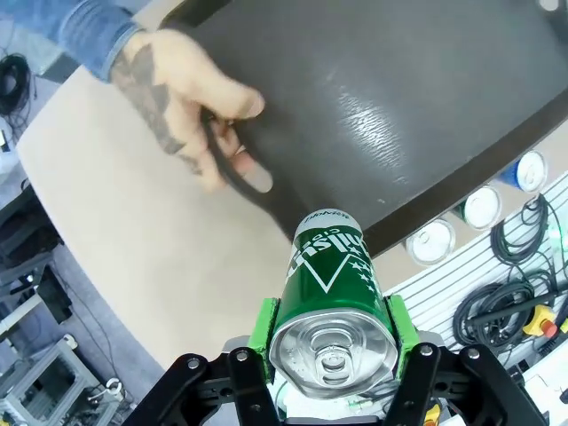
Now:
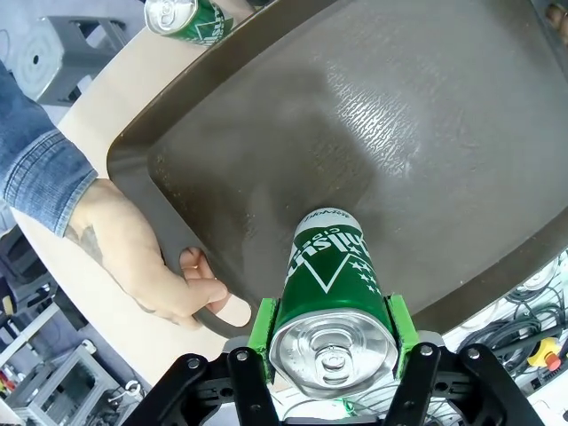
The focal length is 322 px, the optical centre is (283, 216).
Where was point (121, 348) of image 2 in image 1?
[113, 298]
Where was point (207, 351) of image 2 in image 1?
[206, 295]
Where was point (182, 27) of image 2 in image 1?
out of view
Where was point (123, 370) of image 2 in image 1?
[105, 367]
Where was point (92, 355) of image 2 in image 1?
[73, 350]
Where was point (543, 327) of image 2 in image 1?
[536, 294]
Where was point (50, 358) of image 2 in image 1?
[29, 355]
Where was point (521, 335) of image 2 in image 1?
[515, 300]
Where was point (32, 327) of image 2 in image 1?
[11, 318]
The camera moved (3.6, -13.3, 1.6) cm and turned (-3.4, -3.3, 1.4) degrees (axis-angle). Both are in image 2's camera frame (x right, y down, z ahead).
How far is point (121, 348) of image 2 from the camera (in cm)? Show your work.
In image 1: (113, 298)
Lens distortion: too large to triangulate
Depth ≈ 54.8 cm
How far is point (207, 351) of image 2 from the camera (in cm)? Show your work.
In image 1: (206, 295)
Lens distortion: too large to triangulate
Depth ≈ 51.8 cm
